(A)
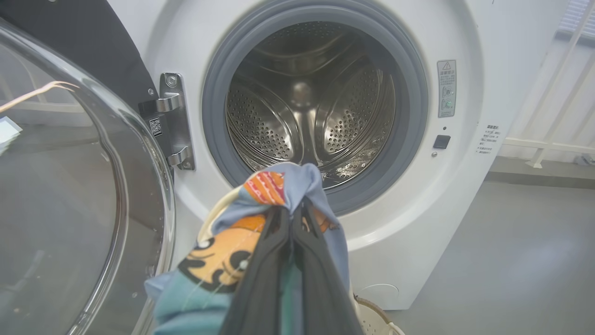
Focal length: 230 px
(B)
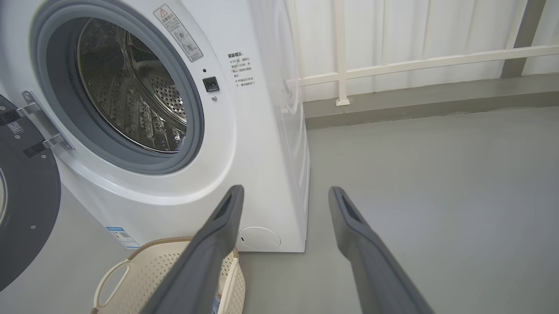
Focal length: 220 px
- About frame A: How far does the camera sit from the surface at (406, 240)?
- around 16.8 inches
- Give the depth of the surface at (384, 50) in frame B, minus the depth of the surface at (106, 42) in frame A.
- 28.7 inches
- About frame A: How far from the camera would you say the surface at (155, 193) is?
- around 7.7 inches
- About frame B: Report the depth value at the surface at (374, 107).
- around 39.0 inches
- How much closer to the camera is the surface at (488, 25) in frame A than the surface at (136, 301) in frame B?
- 8.1 inches
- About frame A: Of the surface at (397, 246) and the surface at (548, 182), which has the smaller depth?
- the surface at (397, 246)
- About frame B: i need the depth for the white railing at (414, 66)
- around 36.7 inches
